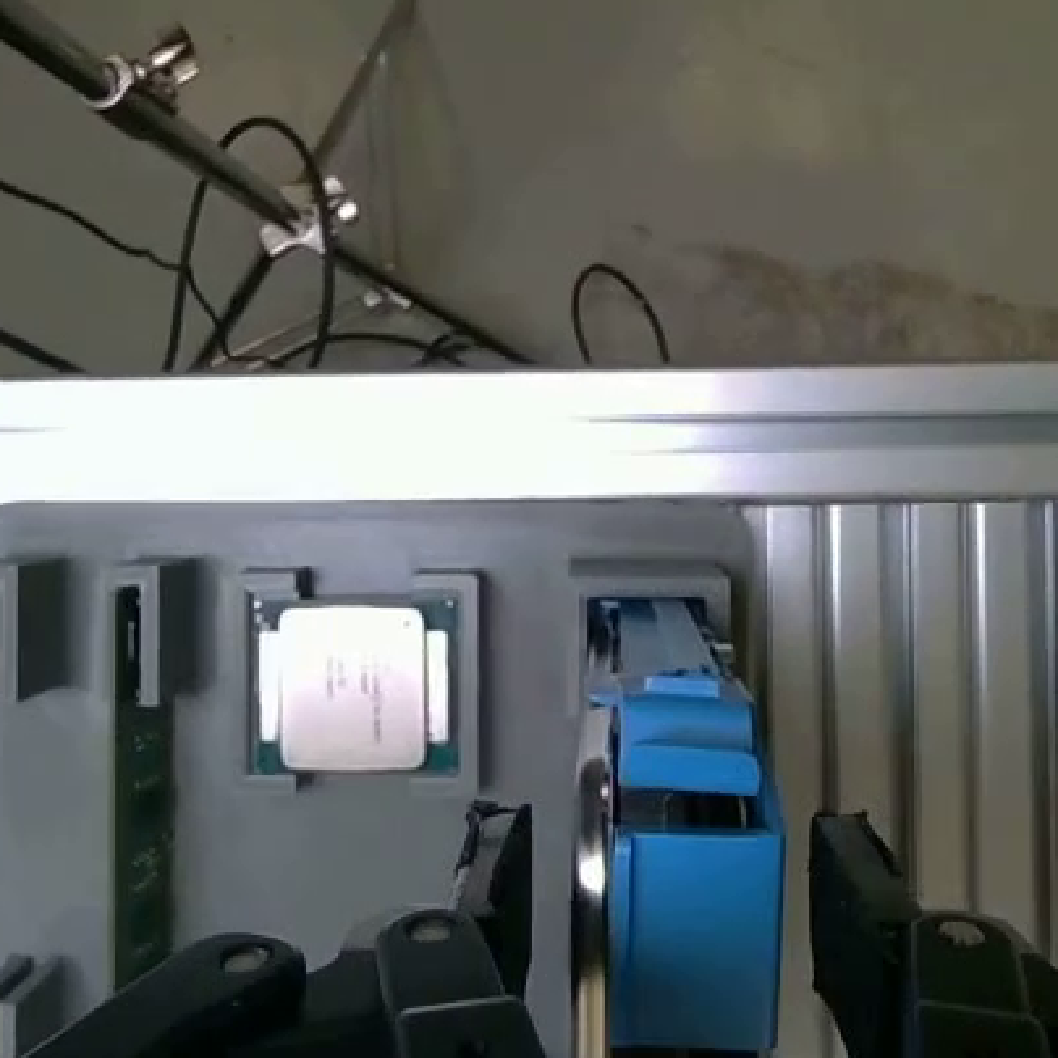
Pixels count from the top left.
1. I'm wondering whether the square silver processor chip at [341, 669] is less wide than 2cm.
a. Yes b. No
b
